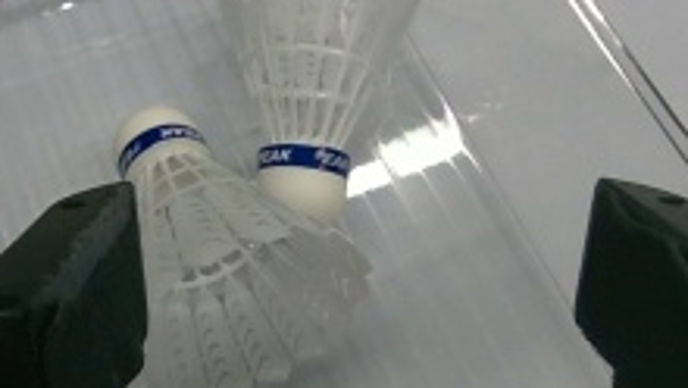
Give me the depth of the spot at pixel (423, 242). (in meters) Approximately 0.210 m.
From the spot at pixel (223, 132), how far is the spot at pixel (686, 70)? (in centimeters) About 16.5 cm.
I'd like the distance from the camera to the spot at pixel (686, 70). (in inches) Its depth is about 9.9 in.
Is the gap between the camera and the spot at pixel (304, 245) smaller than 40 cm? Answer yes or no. Yes
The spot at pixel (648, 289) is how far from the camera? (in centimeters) Looks like 9.1 cm.
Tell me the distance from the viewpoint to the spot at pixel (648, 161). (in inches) Roughly 9.1 in.
